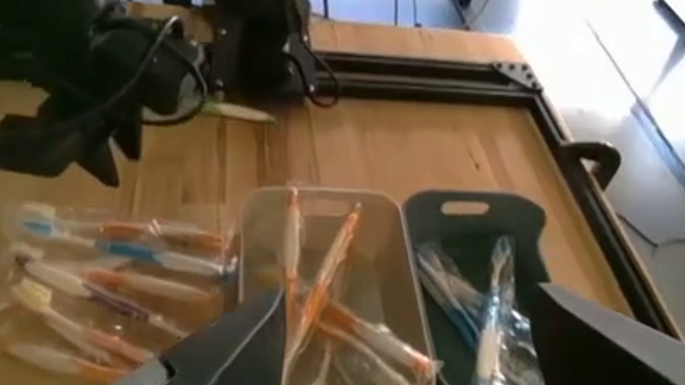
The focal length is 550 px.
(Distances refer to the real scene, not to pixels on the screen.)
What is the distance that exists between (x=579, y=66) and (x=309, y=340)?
250.6 cm

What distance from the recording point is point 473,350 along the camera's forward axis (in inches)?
18.39

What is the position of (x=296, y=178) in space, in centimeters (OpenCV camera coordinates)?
(-4.9, -1.5, 59.6)

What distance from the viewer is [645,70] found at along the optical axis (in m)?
2.61

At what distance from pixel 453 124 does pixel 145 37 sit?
0.43 metres

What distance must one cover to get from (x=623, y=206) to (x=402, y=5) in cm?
134.8

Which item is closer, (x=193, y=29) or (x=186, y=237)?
(x=186, y=237)

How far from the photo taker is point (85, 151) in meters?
0.37

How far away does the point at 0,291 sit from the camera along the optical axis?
0.45 m

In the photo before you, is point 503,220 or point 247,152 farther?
point 247,152

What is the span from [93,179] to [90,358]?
197 mm

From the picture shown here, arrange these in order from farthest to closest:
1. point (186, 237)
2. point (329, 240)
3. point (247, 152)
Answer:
point (247, 152) → point (186, 237) → point (329, 240)

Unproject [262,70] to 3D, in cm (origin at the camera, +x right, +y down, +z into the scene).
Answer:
(-9.5, -14.6, 66.5)

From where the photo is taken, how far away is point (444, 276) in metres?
0.49

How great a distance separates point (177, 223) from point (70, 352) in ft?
0.49

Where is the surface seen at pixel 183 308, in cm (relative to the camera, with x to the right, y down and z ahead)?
(-13.4, 9.8, 46.3)

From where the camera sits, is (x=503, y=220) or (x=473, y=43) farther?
(x=473, y=43)

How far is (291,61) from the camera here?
669 millimetres

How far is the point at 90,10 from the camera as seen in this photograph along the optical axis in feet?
1.15

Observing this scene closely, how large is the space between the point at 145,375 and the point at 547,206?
24.28 inches

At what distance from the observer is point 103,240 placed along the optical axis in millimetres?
499

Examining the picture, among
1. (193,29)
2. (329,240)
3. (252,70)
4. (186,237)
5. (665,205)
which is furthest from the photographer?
(665,205)

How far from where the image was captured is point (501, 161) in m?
0.67
